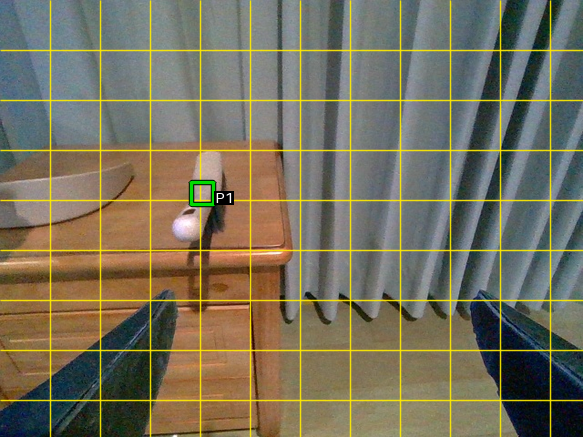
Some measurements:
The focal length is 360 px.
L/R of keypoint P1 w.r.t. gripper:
left
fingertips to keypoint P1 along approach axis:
11.7 inches
